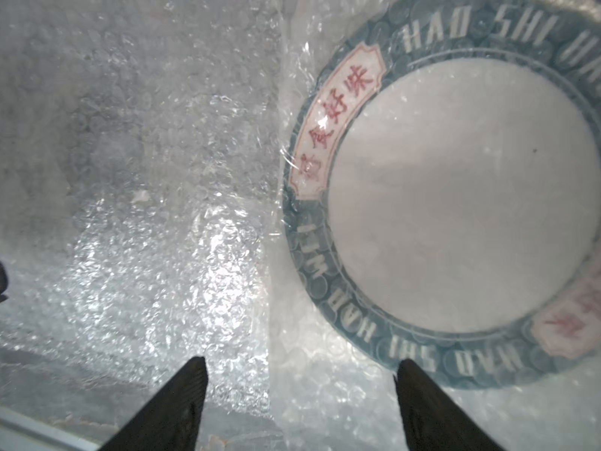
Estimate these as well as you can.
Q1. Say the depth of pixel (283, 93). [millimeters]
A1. 143 mm

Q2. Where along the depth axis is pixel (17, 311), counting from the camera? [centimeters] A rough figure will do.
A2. 19 cm

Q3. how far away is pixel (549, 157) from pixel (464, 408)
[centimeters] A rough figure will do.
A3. 14 cm

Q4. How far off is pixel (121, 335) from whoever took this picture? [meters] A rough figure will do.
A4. 0.18 m

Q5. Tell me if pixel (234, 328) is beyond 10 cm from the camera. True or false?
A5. true

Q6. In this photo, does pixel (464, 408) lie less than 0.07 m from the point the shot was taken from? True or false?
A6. false

